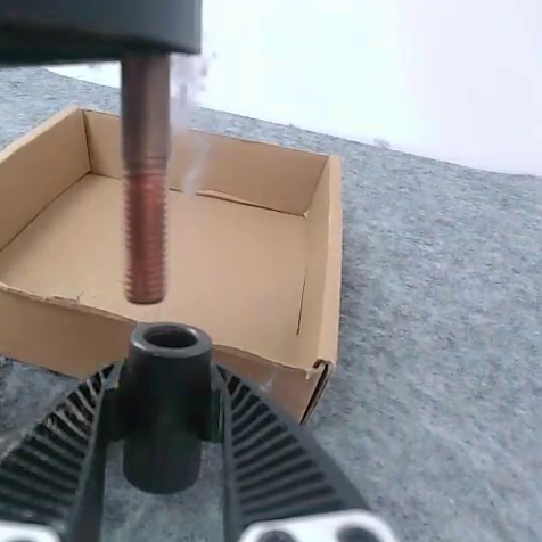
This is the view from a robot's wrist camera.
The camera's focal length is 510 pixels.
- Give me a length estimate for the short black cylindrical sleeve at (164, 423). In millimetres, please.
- 39 millimetres
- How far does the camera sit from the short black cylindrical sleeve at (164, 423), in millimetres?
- 112 millimetres
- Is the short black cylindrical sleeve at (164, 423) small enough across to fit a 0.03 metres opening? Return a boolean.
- true
